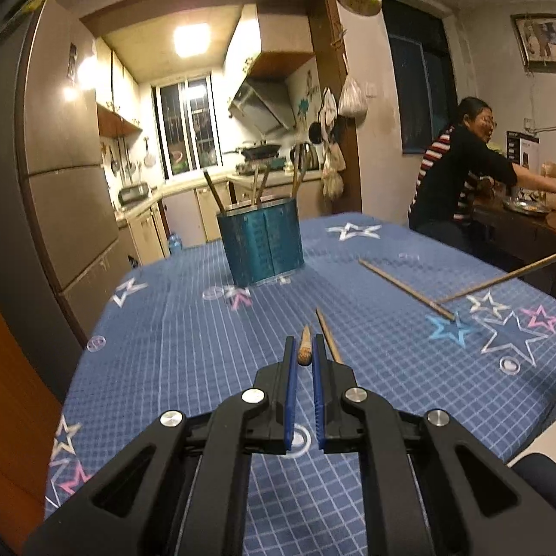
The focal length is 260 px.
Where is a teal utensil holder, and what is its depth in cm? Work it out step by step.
Position in the image: (260, 244)
Edges: (224, 250), (300, 232)
Apparent span = sqrt((300 - 224)**2 + (250 - 232)**2) = 78 px
Physical span ~ 14.3 cm
Depth = focal length * physical span / apparent span = 260 * 14.3 / 78 = 47.7 cm
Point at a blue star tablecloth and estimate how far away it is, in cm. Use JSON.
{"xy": [173, 341], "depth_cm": 34.7}
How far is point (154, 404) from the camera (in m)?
0.24
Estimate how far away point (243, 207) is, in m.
0.46
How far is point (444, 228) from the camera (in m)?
1.08
